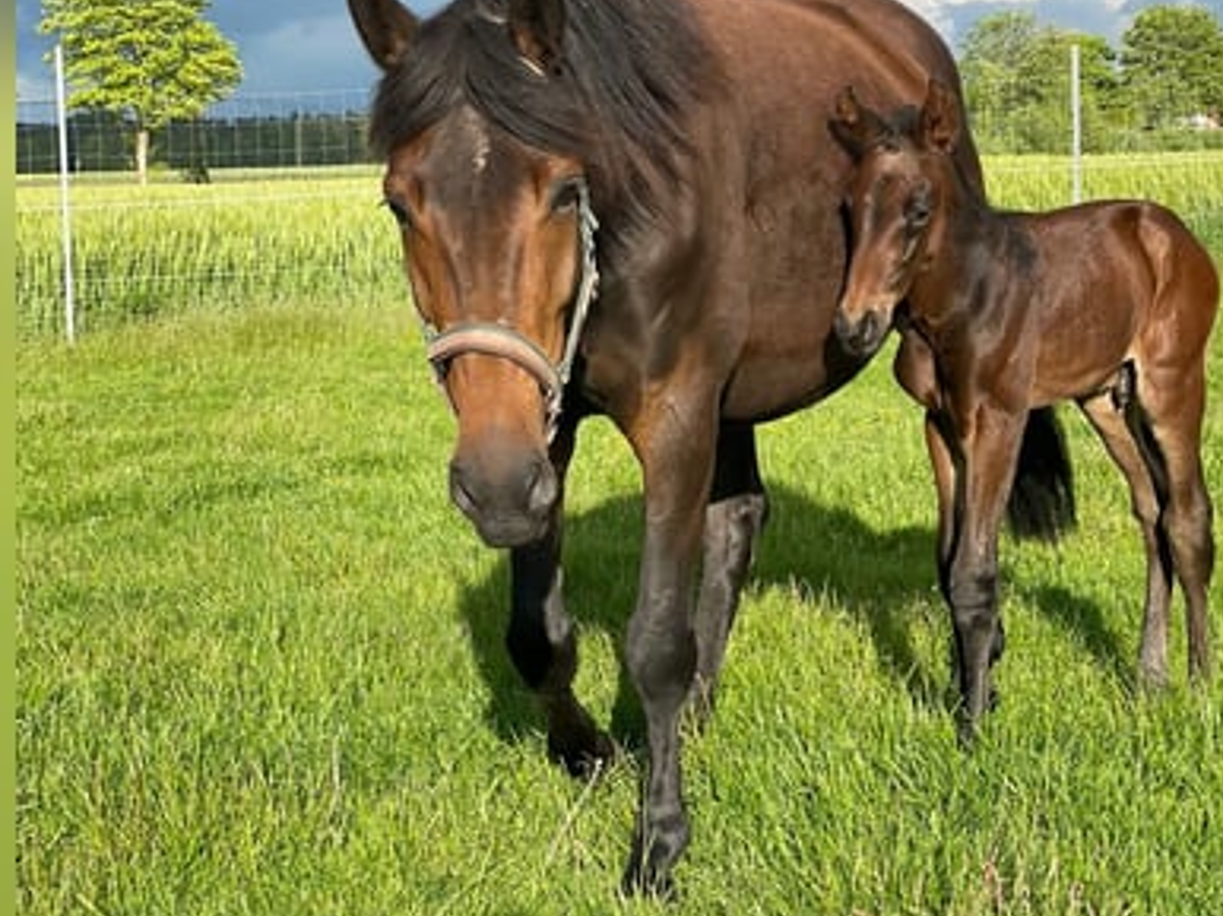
(1) What's the range from the camera to the foal at pixel x=1028, y=359? Use m.
Solution: 3.43 metres.
(2) How far does the horse at pixel x=632, y=277 lie from the point of view of this shot? Use m.
Solution: 2.70 metres.
(3) The foal at pixel x=1028, y=359: how long? Use m.
Solution: 1.29 metres.
